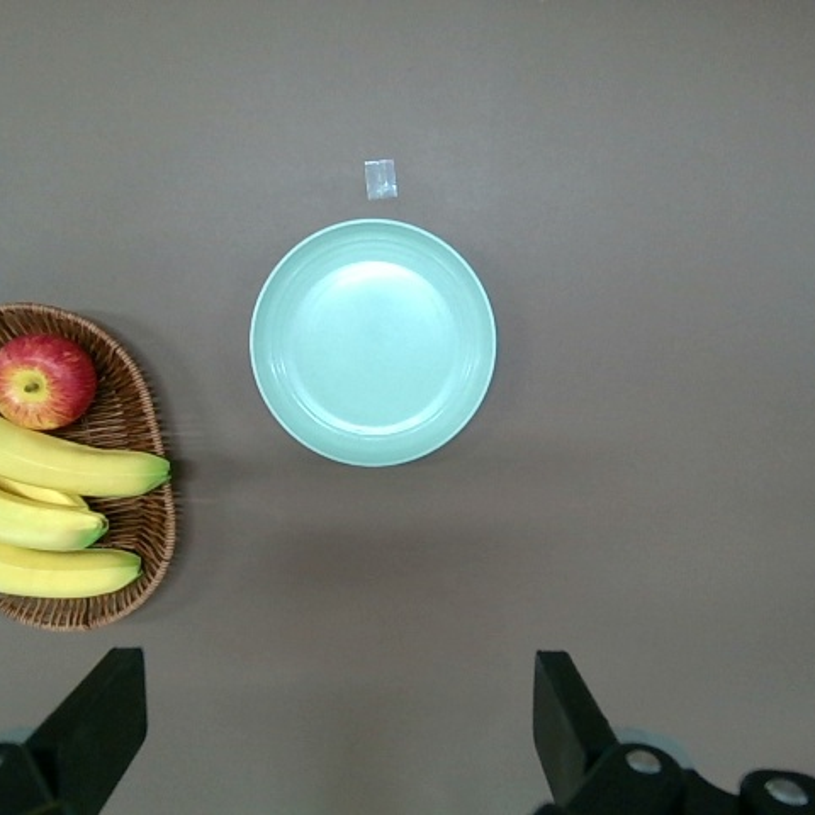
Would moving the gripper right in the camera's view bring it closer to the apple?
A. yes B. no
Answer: B.
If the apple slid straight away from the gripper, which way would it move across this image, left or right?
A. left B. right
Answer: A.
